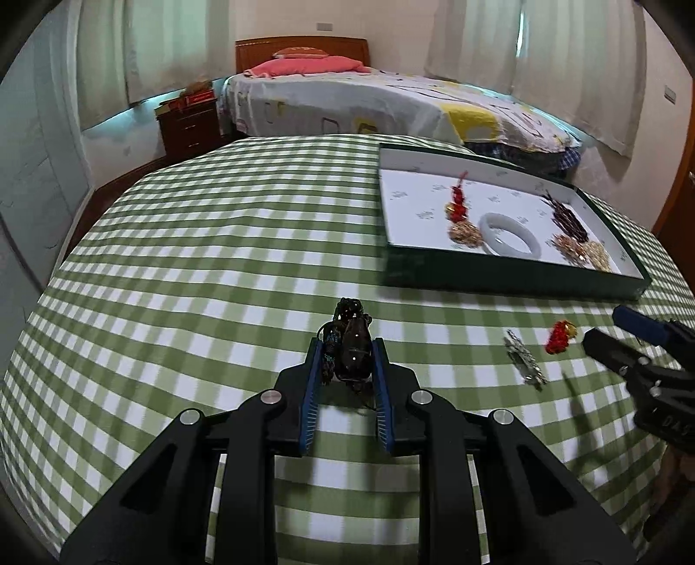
**Question:** Is point (369, 145) at a shallower depth than point (207, 344)? Format: JSON
**Answer:** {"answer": false}

**Question:** Looking at this photo, what's the depth of point (453, 244) (centimeters)? Format: JSON
**Answer:** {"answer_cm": 21.7}

**Question:** Estimate the distance between the camera and point (222, 310). Give it in centimeters. Format: JSON
**Answer:** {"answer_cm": 16.5}

**Question:** farther from camera: point (357, 159) than point (404, 270)? Format: JSON
**Answer:** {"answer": true}

**Question:** Guess how far point (296, 141) is from the lens. Give it in centimeters. Format: JSON
**Answer:** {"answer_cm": 39.1}

